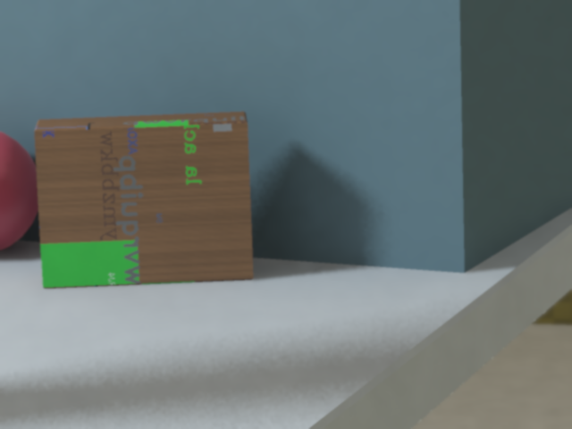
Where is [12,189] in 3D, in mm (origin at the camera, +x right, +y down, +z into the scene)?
(-119, -11, 1018)

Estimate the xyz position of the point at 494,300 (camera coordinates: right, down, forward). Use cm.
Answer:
(8.5, 3.5, 95.0)

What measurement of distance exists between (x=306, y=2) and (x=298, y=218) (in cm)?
9.3

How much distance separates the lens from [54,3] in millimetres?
1036

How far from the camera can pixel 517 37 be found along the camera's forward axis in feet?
3.343

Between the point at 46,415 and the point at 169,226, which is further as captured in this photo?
the point at 169,226

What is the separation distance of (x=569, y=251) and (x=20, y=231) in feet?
0.809

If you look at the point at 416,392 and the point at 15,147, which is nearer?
the point at 416,392

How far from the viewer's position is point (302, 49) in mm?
989

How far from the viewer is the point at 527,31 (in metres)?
1.031

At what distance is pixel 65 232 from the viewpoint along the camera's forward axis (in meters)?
0.969

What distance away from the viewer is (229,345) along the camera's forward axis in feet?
2.870

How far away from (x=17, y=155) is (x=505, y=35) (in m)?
0.219

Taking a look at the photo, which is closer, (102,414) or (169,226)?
(102,414)

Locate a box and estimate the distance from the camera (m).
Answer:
(144, 199), 0.967 m

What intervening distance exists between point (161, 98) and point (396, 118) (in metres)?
0.111

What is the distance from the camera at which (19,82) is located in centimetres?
105.2

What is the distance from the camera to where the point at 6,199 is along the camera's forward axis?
1016 mm
